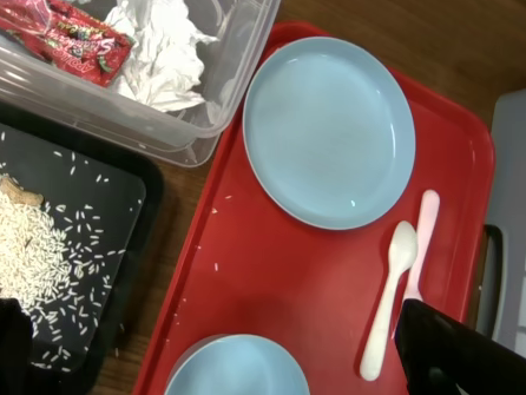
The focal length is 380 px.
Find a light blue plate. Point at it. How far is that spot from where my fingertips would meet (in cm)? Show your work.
Where the fingertips would meet: pixel (210, 319), depth ≈ 9.5 cm
Light blue plate: pixel (327, 122), depth ≈ 38.0 cm
Forward = object depth − fingertip depth = 38.0 − 9.5 = 28.5 cm
Right of the fingertips ≈ 11.3 cm
Down from the fingertips ≈ -9.5 cm
Distance = √(forward² + right² + down²) = √(28.5² + 11.3² + (-9.5)²) = 32.1 cm
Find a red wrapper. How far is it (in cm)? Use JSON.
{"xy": [60, 33], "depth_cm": 30.1}
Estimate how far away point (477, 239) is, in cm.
40.3
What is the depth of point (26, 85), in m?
0.29
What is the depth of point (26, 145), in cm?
30.3
